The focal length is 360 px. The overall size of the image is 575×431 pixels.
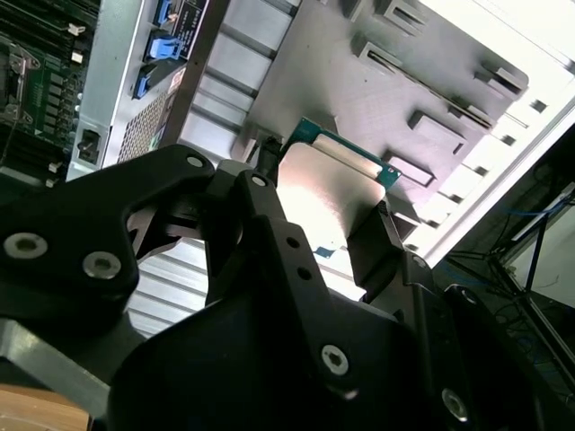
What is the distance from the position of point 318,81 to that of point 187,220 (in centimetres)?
25.3

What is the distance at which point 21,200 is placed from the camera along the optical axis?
0.234ft

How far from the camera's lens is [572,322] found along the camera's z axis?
1.609 m

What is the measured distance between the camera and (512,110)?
1.125 ft

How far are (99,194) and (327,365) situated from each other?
0.205 ft

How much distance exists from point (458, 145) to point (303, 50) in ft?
0.575

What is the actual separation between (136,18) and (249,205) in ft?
0.373

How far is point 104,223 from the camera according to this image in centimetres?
7.5

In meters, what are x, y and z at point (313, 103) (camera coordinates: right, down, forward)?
(0.025, -0.103, 0.335)

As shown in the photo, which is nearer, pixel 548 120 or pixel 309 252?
pixel 309 252

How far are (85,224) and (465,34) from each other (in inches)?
13.34

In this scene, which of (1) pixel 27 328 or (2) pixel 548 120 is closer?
(1) pixel 27 328

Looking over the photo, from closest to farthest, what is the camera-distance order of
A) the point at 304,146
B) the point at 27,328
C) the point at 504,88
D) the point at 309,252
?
1. the point at 27,328
2. the point at 309,252
3. the point at 304,146
4. the point at 504,88

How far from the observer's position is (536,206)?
52.42 inches

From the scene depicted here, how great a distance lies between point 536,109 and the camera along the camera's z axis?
342 millimetres

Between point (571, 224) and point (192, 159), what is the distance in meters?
1.527

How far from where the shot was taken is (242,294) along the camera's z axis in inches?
3.18

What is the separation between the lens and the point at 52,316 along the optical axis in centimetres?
6.2

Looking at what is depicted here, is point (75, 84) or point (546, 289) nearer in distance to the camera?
point (75, 84)

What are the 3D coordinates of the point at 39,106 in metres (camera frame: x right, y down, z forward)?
(-0.228, -0.098, 0.325)

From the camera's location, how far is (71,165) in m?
0.195

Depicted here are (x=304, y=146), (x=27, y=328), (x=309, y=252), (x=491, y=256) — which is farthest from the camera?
(x=491, y=256)

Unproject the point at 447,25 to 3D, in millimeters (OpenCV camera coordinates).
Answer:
(137, -159, 298)
